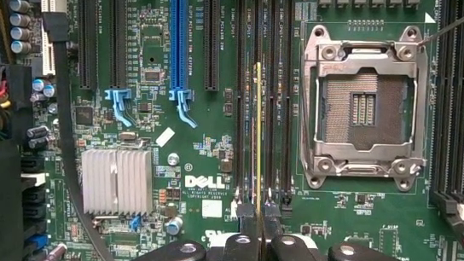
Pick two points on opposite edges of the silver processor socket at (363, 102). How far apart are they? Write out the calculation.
Actual span ≈ 8.3 cm
Edges: (361, 176), (365, 41)
Span in pixels = √((365 − 361)² + (176 − 41)²) = 135 px
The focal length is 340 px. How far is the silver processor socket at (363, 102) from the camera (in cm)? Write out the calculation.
Distance from the camera = focal length × actual span ÷ span in pixels = 340 × 8.3 ÷ 135 = 20.9 cm
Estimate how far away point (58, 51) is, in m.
0.207
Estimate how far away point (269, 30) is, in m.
0.210
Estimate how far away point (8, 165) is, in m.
0.198
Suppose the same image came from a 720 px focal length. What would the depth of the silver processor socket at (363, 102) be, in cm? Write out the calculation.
Distance from the camera = focal length × actual span ÷ span in pixels = 720 × 8.3 ÷ 135 = 44.3 cm
